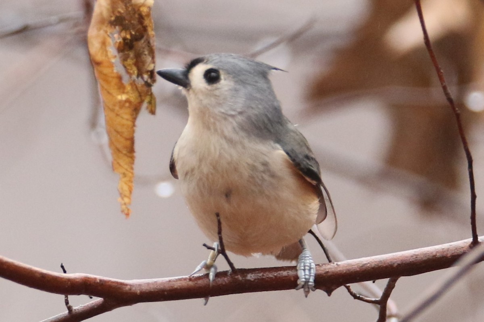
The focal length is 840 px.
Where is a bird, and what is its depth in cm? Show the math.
Location: (247, 165)
Edges: (201, 57), (305, 294)
Size in the image = √((305 − 201)² + (294 − 57)²) = 259 px
Real size ≈ 9.2 cm
Depth = focal length × real size / size in the image = 840 × 9.2 / 259 = 29.8 cm
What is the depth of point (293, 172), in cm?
30.2
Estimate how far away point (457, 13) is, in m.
0.390
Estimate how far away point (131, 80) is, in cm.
27.5
